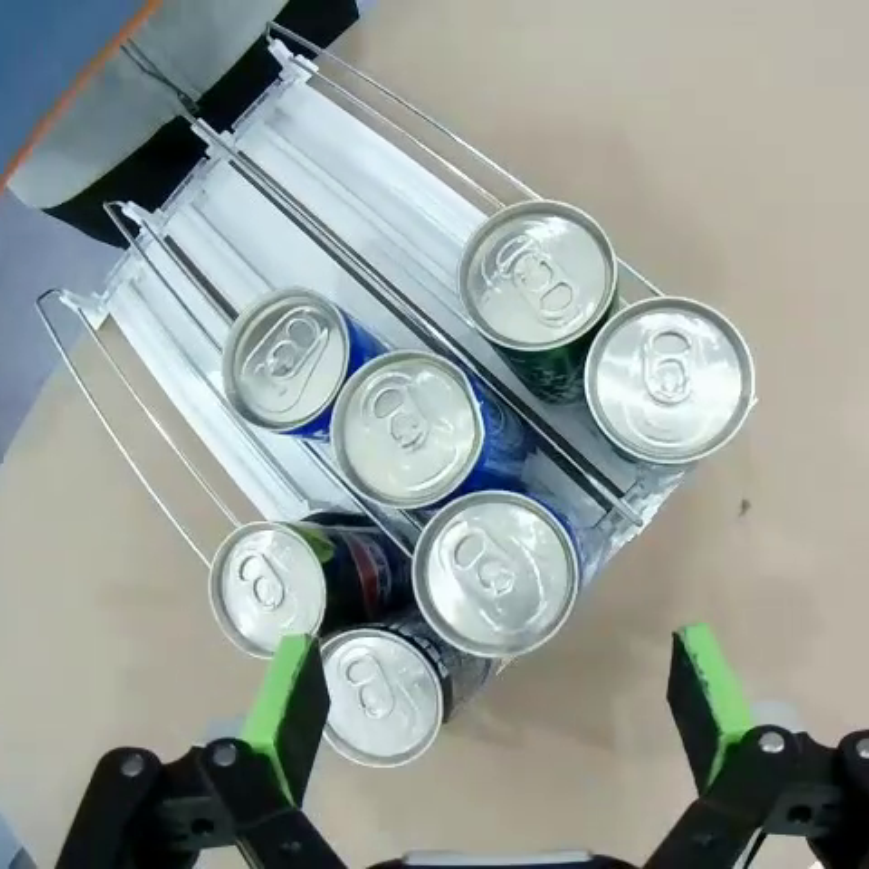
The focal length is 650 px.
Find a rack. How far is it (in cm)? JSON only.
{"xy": [324, 198], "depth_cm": 37.6}
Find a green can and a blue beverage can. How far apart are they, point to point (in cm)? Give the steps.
Green can: pixel (538, 263), depth ≈ 20.5 cm
Blue beverage can: pixel (292, 352), depth ≈ 22.1 cm
Difference in the image plane ≈ 8.9 cm
Depth difference = 22.1 - 20.5 = 1.6 cm
Straight-line distance = √(difference in the image plane² + depth difference²) = √(8.9² + 1.6²) = 9.0 cm
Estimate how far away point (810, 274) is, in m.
0.323
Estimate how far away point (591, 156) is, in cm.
35.2
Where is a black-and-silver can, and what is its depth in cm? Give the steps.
Pixel: (670, 362)
Edge pixels: (585, 381), (754, 381)
Apparent size = 754 - 585 = 169 px
Actual size ≈ 5.3 cm
Depth = focal length · actual size / apparent size = 650 · 5.3 / 169 = 20.4 cm
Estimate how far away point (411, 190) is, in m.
0.366
